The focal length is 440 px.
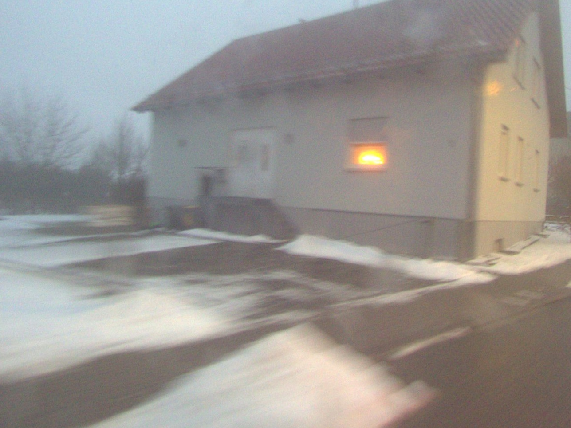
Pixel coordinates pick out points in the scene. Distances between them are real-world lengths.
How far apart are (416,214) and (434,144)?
2583mm

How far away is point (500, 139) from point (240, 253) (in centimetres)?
727

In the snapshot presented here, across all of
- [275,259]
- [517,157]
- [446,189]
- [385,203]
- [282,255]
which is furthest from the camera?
[517,157]

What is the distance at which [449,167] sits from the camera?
10875mm

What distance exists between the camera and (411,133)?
37.5ft

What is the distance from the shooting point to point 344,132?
41.3ft

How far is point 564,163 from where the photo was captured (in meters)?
24.0

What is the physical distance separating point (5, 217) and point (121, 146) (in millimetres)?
27976

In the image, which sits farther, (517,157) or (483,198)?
(517,157)

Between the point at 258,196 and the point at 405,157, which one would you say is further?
the point at 258,196

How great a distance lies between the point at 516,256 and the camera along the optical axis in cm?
1086

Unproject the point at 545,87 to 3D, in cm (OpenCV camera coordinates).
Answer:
(954, -449, 1661)

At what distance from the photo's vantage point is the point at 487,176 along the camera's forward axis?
10645 millimetres

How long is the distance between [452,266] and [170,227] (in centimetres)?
1040

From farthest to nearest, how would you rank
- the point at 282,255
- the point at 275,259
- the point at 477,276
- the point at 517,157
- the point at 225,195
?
the point at 225,195
the point at 517,157
the point at 282,255
the point at 275,259
the point at 477,276

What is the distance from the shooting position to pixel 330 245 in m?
10.7

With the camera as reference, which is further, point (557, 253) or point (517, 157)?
point (517, 157)

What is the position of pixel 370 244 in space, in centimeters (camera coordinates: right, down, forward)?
(229, 78, 1214)

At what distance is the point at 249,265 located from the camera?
8625 mm

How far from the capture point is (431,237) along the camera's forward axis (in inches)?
362

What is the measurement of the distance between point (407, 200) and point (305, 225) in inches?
128

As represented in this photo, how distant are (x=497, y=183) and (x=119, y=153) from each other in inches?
1043

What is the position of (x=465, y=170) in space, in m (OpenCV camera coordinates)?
(4.24, -0.99, 10.65)
